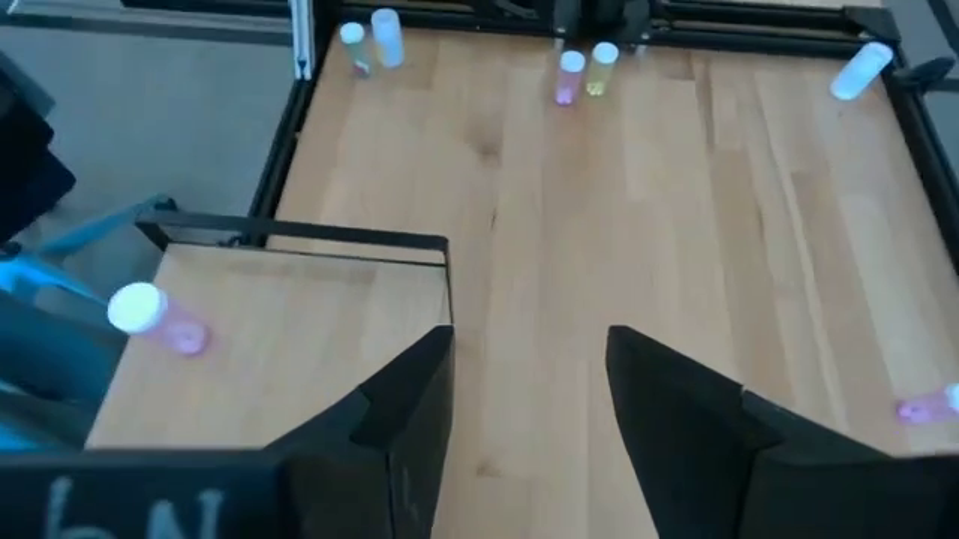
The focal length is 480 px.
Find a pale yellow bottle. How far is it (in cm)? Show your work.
Pixel: (604, 51)
Endpoints: (595, 94), (607, 42)
Size in the image = sqrt((607 - 595)**2 + (94 - 42)**2) = 53 px
Physical size ~ 6.3 cm
Depth = focal length * physical size / size in the image = 480 * 6.3 / 53 = 57.1 cm
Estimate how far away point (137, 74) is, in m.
1.72
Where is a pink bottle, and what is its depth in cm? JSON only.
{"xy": [144, 313], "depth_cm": 25.0}
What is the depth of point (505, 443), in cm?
41.8
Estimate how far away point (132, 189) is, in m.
1.50
